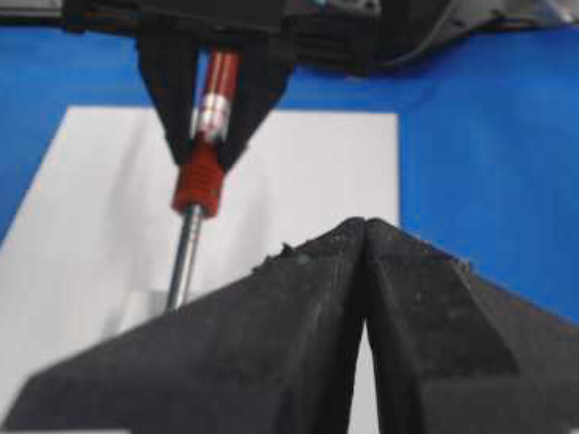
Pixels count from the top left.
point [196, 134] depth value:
48.2 centimeters
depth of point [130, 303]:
51.2 centimeters
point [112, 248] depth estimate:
56.3 centimeters
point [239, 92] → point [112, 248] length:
14.2 centimeters
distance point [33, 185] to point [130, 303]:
14.2 centimeters
